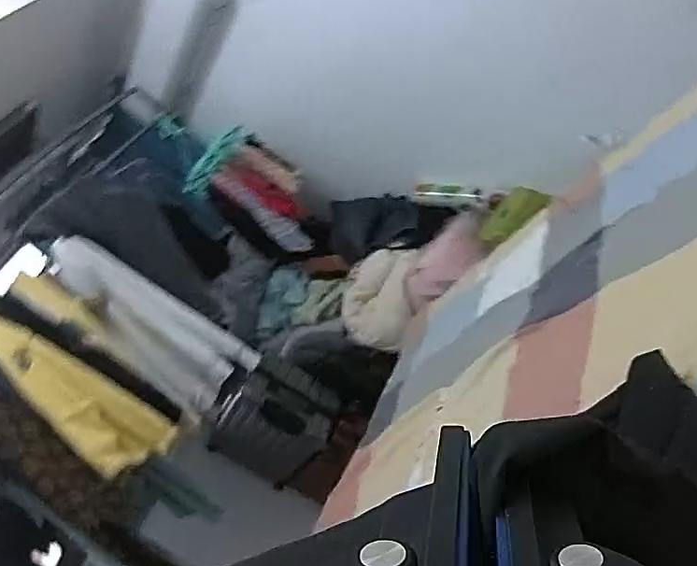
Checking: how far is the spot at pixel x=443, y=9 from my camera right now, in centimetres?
188.4 cm.

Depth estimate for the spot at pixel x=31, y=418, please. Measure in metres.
1.391 m.

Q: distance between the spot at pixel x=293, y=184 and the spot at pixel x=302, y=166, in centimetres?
40.2 cm.

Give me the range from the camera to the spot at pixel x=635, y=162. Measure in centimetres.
93.0 cm.

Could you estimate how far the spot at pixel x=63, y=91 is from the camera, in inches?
93.2 in.

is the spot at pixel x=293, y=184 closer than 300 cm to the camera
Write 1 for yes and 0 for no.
1

